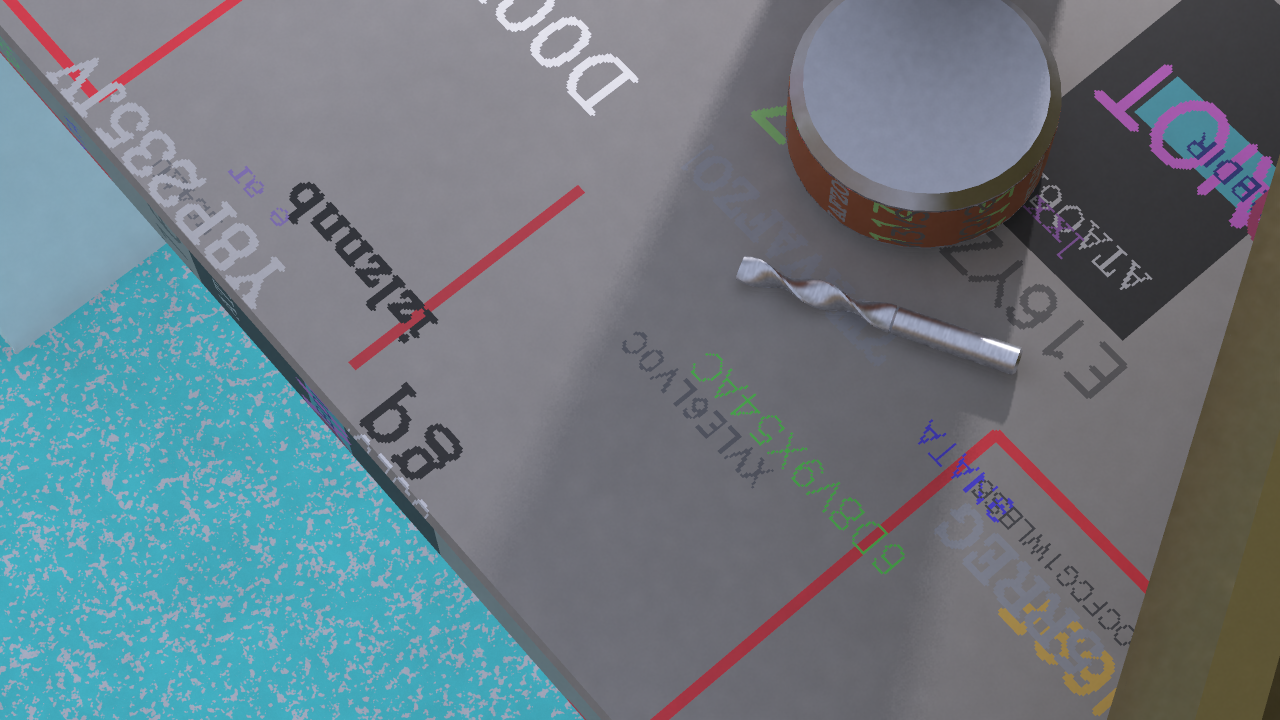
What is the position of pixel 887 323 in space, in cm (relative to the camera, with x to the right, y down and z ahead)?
(7.7, -1.1, 79.7)

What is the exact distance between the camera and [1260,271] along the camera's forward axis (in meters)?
0.745

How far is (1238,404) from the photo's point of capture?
2.203 ft

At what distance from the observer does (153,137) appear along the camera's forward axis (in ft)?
2.723

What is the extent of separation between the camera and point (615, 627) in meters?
0.765

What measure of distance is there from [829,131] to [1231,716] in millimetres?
305

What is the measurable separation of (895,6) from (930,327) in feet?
0.337

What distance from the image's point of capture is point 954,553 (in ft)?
2.538

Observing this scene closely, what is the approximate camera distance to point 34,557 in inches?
62.83

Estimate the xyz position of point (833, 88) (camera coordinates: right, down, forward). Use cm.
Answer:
(6.0, -8.4, 79.5)

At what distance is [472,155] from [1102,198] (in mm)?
203

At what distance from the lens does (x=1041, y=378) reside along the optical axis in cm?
79.5

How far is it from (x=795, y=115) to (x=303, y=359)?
17.1 centimetres

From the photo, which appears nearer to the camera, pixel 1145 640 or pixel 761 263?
pixel 1145 640

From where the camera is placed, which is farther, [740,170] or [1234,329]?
[740,170]

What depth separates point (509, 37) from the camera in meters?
0.843

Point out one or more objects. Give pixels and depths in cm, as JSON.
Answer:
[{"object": "can", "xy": [922, 116], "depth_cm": 79.1}]
